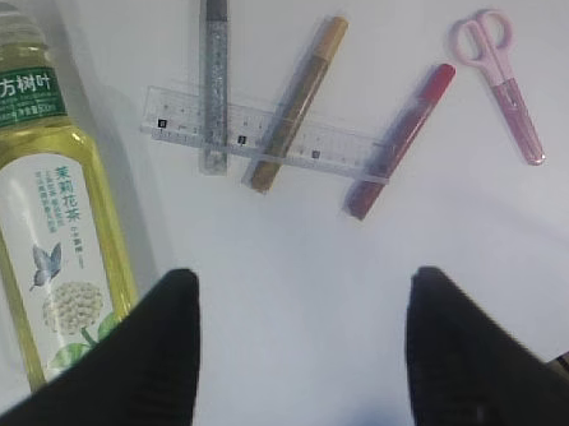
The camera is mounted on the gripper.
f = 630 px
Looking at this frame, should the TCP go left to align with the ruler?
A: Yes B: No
B
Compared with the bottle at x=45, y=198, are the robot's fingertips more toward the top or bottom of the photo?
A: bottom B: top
A
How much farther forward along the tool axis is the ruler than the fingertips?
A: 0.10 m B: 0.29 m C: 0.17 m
B
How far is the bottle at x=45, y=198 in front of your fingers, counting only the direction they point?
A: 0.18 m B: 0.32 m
A
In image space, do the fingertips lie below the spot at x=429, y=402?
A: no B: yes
A
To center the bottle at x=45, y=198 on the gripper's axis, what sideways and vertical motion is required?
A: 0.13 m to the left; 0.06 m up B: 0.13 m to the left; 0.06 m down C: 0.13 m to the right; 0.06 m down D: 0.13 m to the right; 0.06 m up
B
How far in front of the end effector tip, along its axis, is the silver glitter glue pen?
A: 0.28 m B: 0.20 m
A
